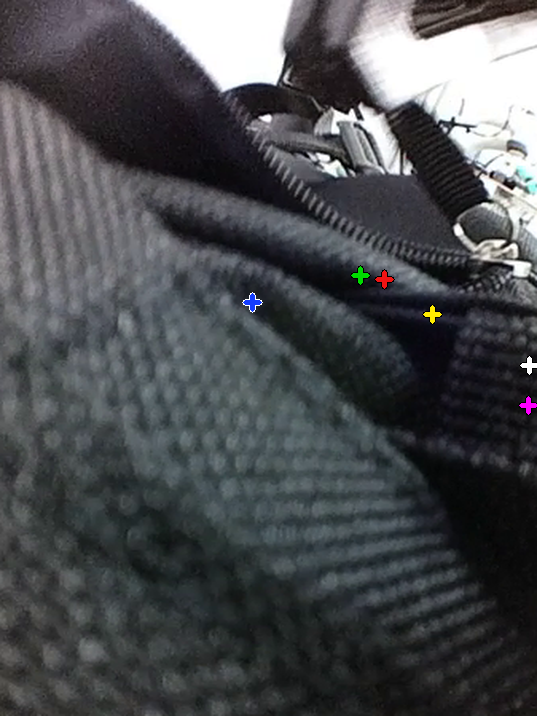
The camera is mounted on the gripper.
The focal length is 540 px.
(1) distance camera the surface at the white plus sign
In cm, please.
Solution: approximately 6.1 centimeters
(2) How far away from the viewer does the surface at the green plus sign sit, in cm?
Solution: approximately 7.2 centimeters
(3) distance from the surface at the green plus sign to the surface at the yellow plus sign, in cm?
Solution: approximately 1.1 centimeters
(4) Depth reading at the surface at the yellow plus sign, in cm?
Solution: approximately 6.6 centimeters
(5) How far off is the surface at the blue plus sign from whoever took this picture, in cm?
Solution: approximately 6.3 centimeters
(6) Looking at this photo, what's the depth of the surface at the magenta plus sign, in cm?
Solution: approximately 6.0 centimeters
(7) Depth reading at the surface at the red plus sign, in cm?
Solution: approximately 7.1 centimeters
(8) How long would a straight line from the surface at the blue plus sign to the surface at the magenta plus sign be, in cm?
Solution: approximately 3.5 centimeters
